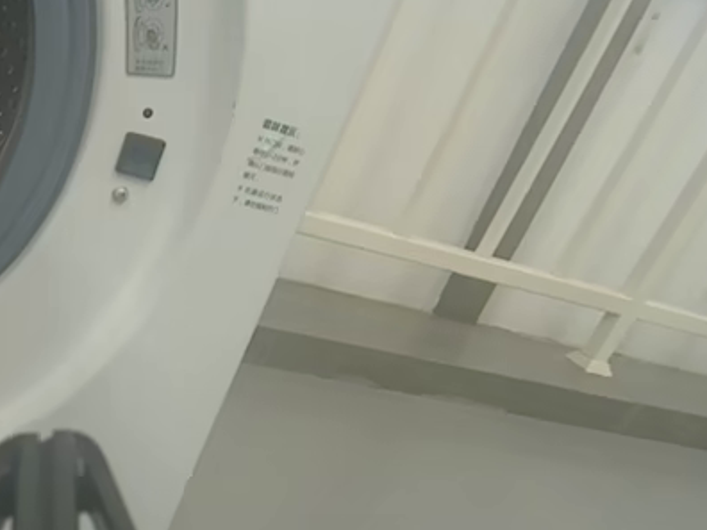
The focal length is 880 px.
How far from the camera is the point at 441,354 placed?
1526mm

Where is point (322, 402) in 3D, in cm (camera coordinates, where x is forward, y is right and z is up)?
(132.1, -4.5, -19.9)

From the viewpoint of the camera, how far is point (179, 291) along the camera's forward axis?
0.447m

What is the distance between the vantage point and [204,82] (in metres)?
0.412

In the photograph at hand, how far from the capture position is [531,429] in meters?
1.541

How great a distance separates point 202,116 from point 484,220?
3.865 ft

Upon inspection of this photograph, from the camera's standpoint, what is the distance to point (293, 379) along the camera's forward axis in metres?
1.353

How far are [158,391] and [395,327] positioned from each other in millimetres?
1106

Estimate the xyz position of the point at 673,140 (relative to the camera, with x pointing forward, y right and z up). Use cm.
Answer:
(161.1, 48.0, 19.4)

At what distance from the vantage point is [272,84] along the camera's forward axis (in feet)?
1.385

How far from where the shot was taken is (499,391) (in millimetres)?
1559

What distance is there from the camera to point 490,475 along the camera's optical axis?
132.6 cm

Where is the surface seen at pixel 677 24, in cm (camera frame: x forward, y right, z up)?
(151.7, 45.6, 35.4)

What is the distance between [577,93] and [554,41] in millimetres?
87

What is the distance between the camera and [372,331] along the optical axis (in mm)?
1502
